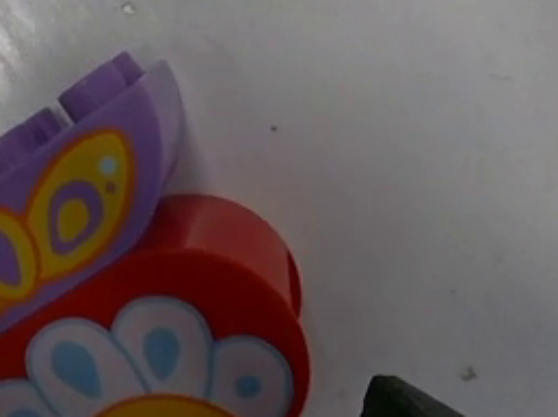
Find the distance between point 319,312 and the camera. Report lengths in cm.
about 15.5 centimeters
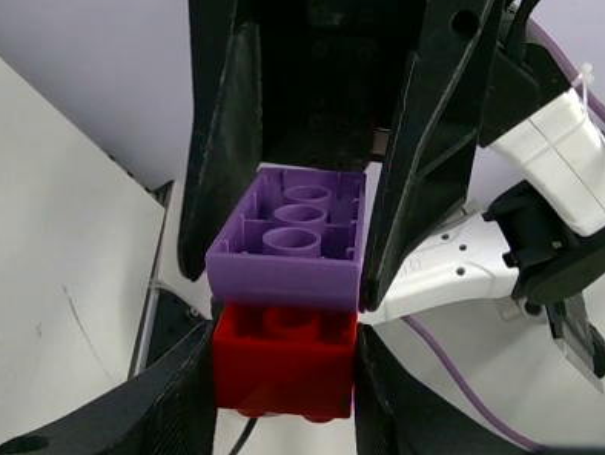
Find the distance between point 295,99 and the camera. Report lengths in cm.
about 21.3 centimeters
